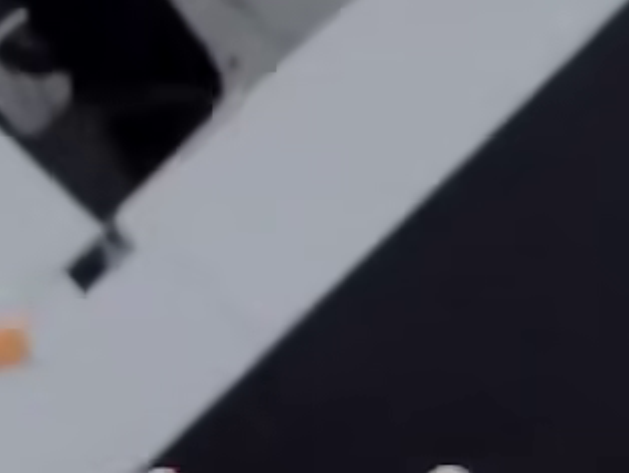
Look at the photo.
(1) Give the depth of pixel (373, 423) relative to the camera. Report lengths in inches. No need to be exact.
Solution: approximately 19 inches
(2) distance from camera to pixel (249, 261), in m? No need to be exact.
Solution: approximately 0.62 metres
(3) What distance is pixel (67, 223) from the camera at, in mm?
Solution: approximately 764 millimetres
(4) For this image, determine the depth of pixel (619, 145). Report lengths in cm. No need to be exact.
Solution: approximately 54 centimetres
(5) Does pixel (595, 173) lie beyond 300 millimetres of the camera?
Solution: yep
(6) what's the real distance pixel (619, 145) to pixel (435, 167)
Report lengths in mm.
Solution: approximately 109 millimetres
